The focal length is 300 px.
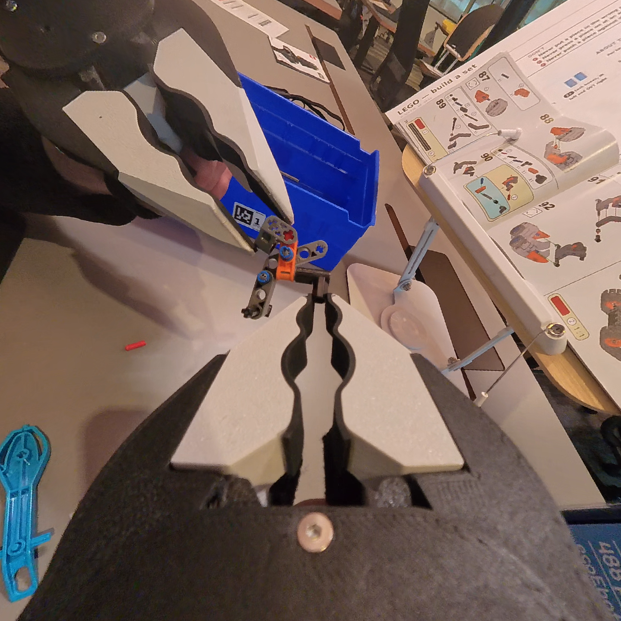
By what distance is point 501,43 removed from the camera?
0.354m

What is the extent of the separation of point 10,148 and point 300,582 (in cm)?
32.6

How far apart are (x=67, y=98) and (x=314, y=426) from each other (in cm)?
28.2

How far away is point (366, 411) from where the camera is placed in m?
0.074

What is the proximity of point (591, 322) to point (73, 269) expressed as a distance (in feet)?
1.476

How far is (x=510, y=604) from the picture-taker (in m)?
0.039

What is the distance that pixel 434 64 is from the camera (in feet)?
9.029

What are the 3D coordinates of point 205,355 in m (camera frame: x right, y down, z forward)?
(-0.103, 0.046, 0.294)

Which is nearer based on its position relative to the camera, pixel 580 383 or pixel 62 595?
pixel 62 595

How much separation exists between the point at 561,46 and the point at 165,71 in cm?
41.2

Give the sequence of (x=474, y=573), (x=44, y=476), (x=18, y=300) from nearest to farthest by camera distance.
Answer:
1. (x=474, y=573)
2. (x=44, y=476)
3. (x=18, y=300)

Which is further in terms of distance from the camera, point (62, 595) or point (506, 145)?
point (506, 145)

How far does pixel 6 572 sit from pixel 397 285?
457mm

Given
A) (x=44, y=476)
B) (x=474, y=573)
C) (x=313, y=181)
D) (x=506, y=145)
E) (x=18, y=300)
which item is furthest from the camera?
(x=313, y=181)

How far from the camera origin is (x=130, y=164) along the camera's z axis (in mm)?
136

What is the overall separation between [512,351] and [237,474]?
0.566 meters

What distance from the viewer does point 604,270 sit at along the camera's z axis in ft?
0.759

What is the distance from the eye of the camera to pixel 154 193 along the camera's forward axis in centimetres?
13.6

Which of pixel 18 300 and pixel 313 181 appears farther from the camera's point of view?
pixel 313 181

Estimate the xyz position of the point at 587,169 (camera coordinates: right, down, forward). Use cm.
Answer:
(24.3, -12.2, 26.3)

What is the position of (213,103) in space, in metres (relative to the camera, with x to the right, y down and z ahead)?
(-0.043, -0.092, 0.142)

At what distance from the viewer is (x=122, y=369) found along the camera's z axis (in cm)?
26.0

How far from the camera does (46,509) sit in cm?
19.3
